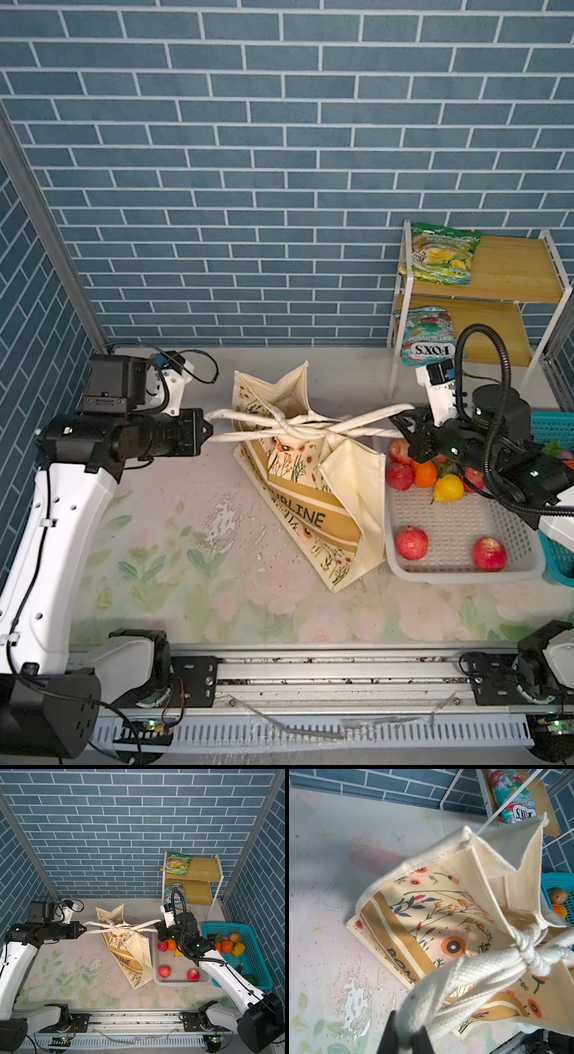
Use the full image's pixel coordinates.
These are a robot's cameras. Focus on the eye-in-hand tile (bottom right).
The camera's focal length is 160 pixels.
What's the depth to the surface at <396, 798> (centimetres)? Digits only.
52.7
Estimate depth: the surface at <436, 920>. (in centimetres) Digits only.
22.1
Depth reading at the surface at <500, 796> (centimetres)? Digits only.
41.1
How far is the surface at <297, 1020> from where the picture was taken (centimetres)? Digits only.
24.0
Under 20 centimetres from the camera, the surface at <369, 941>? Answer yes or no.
No.
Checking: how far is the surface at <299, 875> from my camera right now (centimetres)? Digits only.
30.9
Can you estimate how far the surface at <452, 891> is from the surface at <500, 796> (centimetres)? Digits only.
36.3
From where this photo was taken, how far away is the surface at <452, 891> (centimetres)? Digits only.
15.3
